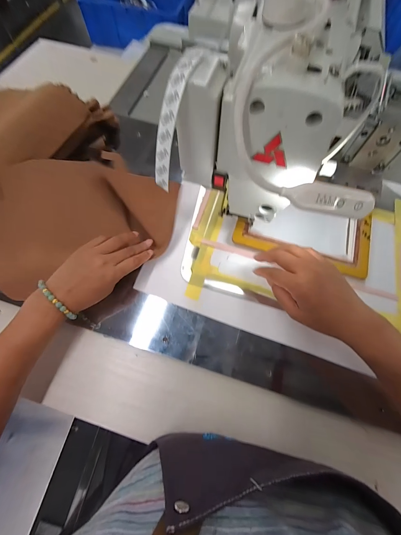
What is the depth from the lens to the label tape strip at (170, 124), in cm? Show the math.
Edges: (193, 47), (156, 184)
Real size across the line of sight ≈ 13.6 cm
Size in the image = √((193 − 156)² + (184 − 47)²) = 142 px
Focal length ≈ 240 px
Distance = focal length × real size / size in the image = 240 × 13.6 / 142 = 23.0 cm
